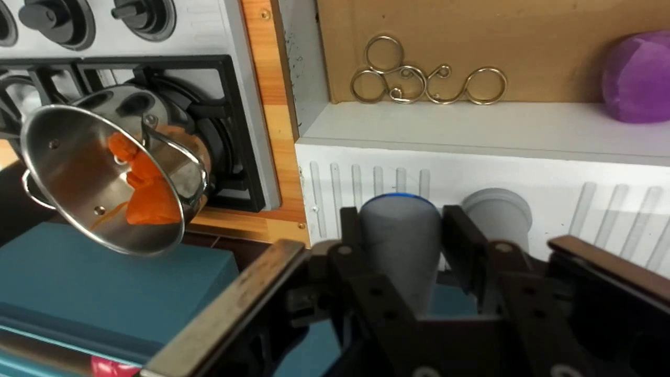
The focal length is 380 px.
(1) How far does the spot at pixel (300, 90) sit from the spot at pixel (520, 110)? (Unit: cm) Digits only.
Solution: 19.5
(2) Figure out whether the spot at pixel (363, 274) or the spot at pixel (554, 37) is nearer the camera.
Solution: spot at pixel (363, 274)
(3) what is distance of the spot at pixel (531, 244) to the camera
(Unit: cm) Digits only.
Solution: 30.1
